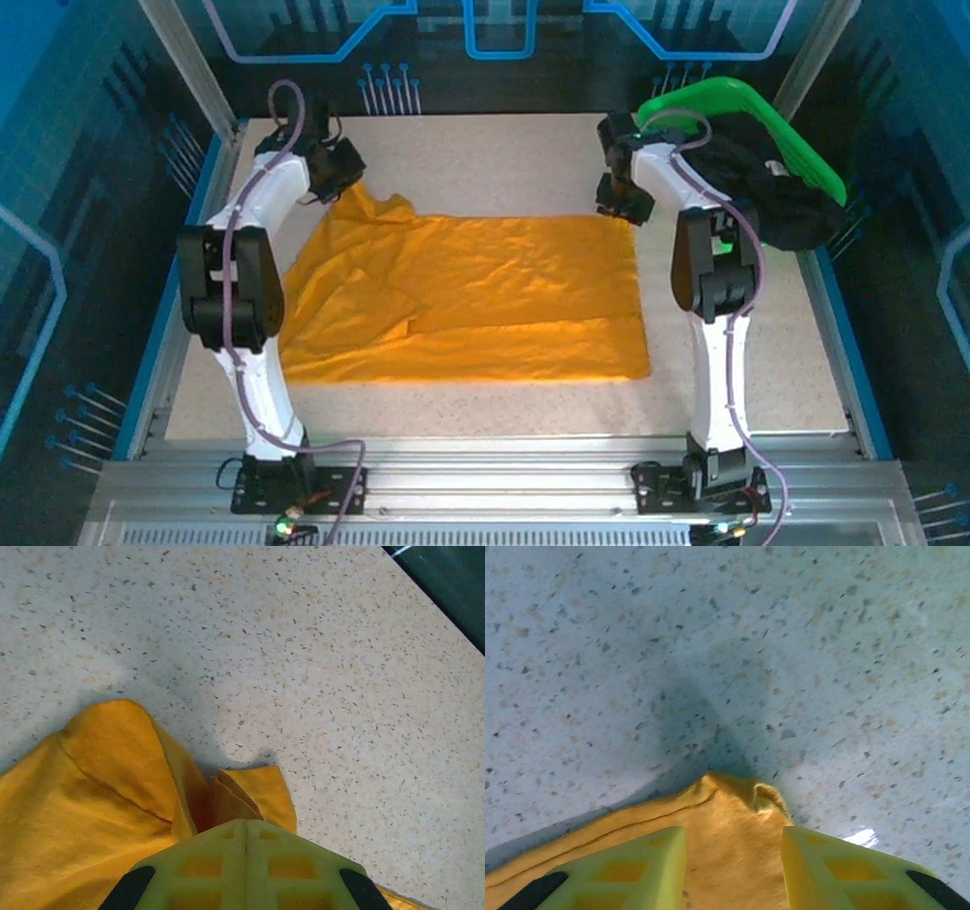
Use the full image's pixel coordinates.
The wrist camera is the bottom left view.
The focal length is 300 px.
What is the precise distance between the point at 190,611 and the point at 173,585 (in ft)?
0.06

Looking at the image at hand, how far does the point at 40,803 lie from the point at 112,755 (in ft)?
0.14

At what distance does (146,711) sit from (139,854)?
0.09 meters

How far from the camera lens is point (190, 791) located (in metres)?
0.18

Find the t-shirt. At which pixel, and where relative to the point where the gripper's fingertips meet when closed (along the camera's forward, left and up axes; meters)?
[100,796], offset (0.073, 0.082, -0.005)

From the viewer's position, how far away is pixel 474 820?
32.6 cm

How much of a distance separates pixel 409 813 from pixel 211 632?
24.9 cm

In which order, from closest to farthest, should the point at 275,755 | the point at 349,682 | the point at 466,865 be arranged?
1. the point at 275,755
2. the point at 349,682
3. the point at 466,865

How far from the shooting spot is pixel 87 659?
0.17 m

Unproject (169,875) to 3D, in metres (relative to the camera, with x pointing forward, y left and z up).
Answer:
(0.060, 0.015, -0.030)

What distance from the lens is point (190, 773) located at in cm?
18.7

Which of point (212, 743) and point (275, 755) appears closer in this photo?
point (212, 743)

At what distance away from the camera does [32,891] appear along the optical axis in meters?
0.15

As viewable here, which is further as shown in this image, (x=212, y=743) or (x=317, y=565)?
(x=317, y=565)

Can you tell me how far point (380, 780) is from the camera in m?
0.27

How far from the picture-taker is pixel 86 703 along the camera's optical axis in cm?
17.1

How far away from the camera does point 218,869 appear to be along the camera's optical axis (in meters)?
0.07

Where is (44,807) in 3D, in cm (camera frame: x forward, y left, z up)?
(15.3, 10.4, -4.2)
